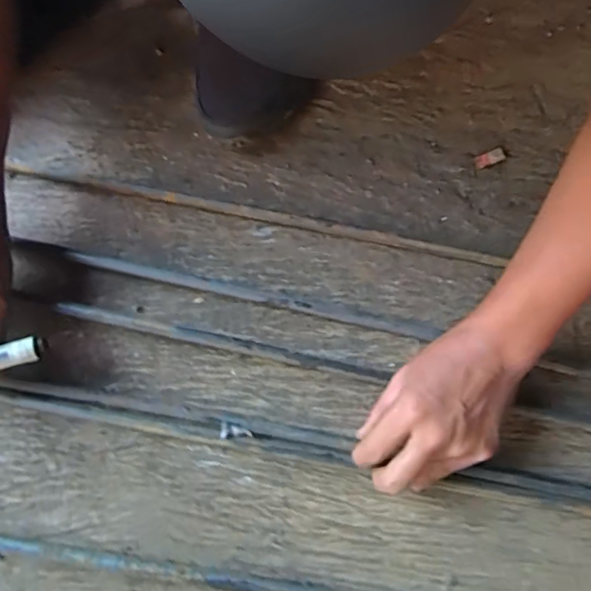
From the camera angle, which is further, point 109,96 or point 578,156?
point 109,96

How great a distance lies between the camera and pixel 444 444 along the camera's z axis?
0.34 meters

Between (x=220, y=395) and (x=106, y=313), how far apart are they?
11.4 cm

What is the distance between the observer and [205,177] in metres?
0.47

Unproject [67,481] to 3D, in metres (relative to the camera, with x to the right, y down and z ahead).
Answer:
(-0.180, 0.147, 0.408)

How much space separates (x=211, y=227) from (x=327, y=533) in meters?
0.27

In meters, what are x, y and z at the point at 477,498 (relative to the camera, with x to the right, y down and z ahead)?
(0.145, 0.161, 0.410)

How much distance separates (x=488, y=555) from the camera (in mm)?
405

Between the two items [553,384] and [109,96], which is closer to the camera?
[553,384]

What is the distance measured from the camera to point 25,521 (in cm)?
40.0

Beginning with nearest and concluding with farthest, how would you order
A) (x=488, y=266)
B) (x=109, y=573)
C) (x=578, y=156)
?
(x=578, y=156), (x=109, y=573), (x=488, y=266)

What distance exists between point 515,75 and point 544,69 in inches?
1.16

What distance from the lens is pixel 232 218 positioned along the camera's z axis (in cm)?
46.3

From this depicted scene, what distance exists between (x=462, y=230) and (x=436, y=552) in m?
0.27

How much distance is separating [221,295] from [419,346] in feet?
0.57

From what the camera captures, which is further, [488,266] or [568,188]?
[488,266]

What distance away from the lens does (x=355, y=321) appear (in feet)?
1.44

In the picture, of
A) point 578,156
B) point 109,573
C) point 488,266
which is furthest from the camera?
point 488,266

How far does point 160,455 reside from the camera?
41.1 centimetres

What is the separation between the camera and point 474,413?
34.8 cm

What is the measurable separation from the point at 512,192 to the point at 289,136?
0.692 ft

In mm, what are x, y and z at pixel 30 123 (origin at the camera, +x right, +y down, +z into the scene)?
(-245, -159, 476)

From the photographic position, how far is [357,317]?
0.44m
